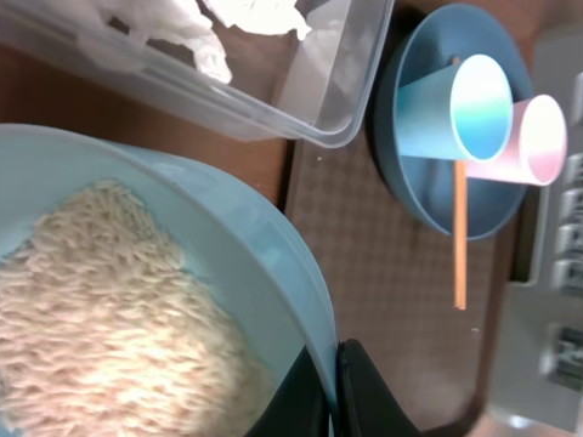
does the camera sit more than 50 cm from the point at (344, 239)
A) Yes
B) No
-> B
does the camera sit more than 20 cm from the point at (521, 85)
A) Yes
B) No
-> A
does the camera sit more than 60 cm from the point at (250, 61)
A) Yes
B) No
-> B
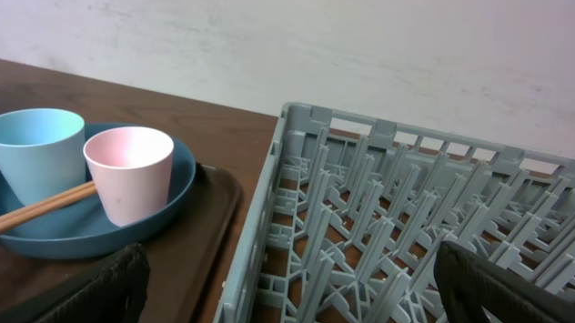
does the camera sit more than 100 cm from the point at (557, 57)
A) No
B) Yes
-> A
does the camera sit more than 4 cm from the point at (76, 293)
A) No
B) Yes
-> B
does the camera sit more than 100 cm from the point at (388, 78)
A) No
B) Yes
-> A
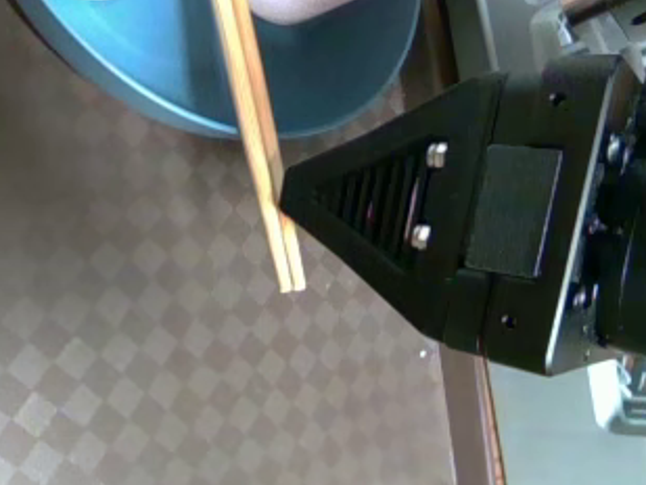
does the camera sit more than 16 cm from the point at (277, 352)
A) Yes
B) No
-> A
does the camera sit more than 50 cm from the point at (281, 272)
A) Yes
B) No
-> B
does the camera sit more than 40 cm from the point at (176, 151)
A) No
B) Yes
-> A
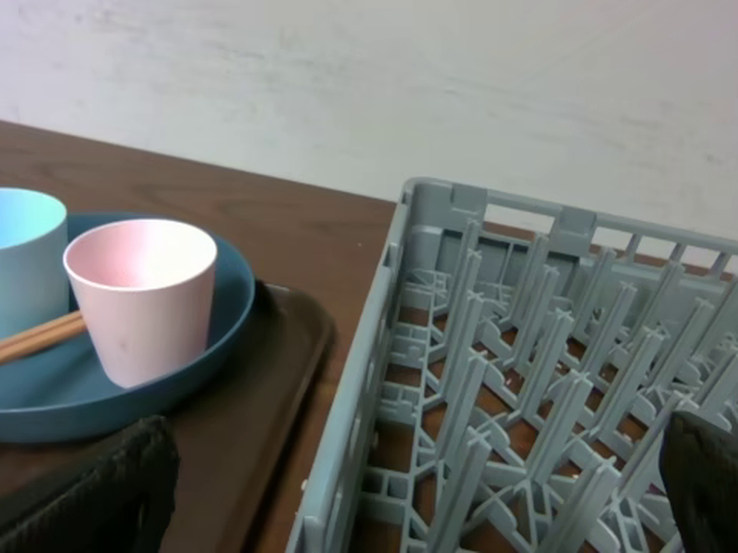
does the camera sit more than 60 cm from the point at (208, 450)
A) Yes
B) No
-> B
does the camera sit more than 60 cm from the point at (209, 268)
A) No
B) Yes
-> A
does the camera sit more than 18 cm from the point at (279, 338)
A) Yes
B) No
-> A
